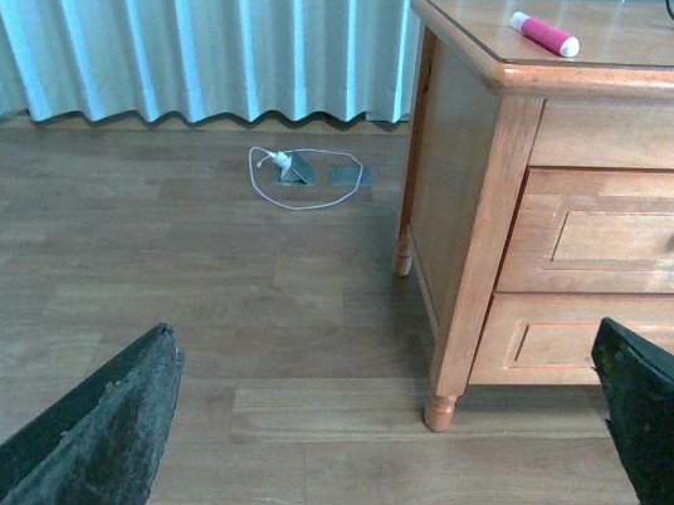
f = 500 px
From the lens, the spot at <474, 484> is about 645 millimeters away.
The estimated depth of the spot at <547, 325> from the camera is 571 millimeters.
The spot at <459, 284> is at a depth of 533 millimeters.
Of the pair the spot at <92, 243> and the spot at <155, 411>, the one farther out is the spot at <92, 243>.
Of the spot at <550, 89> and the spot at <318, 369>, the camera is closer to the spot at <550, 89>.
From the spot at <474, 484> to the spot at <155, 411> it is 653 millimeters.
